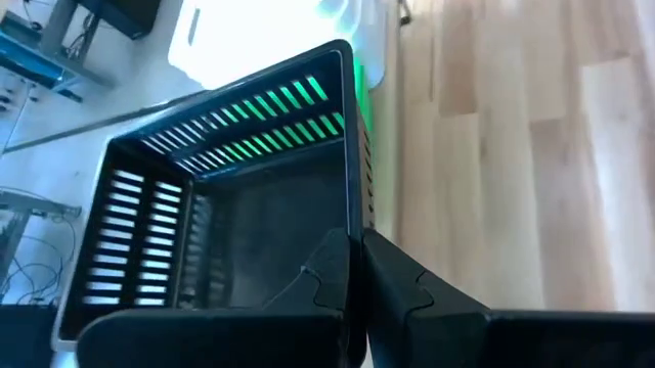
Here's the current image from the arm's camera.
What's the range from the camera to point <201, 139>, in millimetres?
195
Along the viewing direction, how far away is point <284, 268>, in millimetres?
175
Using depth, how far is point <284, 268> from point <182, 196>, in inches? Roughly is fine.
4
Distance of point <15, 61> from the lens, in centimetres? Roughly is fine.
243
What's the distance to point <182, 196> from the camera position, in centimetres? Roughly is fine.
22
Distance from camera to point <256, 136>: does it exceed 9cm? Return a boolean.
true
